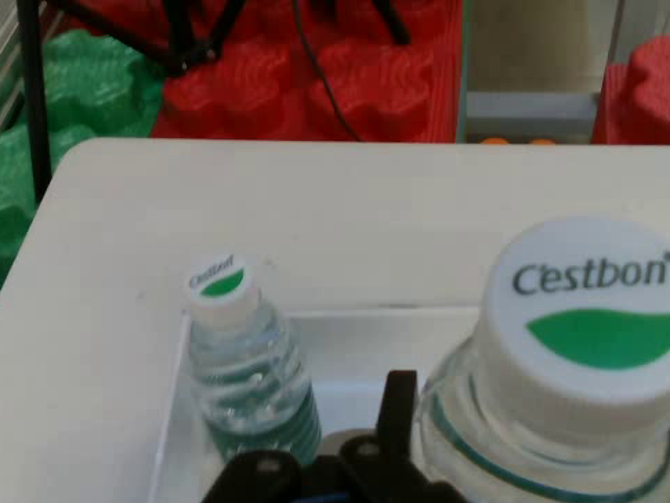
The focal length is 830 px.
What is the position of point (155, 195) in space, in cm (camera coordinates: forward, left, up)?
(68.4, 14.5, 4.5)

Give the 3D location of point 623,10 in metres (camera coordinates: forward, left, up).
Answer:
(1.175, -0.406, 0.339)

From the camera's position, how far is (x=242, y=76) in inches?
33.37

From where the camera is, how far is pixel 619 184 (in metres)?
0.637

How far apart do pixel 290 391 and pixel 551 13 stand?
141.9 centimetres

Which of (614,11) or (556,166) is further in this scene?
(614,11)

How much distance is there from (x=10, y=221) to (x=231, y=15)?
29.6cm

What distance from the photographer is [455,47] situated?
35.86 inches

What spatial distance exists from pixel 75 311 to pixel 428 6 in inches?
18.84

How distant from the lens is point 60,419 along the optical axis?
0.558 metres

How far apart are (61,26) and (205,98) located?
261 mm

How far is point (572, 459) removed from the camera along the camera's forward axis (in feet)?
0.430

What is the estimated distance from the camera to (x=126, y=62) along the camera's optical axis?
892 millimetres

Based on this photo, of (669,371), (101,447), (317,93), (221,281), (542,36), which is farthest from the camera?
(542,36)

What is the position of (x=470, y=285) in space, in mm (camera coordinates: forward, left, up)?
(591, -96, -24)

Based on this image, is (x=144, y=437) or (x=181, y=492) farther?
(x=144, y=437)

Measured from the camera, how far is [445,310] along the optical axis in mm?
486

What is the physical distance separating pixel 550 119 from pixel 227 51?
2.107ft

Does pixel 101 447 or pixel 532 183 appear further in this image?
pixel 532 183

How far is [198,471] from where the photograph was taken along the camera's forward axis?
20.27 inches

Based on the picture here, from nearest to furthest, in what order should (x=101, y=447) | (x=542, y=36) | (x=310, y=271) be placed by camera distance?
(x=101, y=447) < (x=310, y=271) < (x=542, y=36)

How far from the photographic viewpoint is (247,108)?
0.826 metres

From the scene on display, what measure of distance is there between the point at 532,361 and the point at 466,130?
49.88 inches
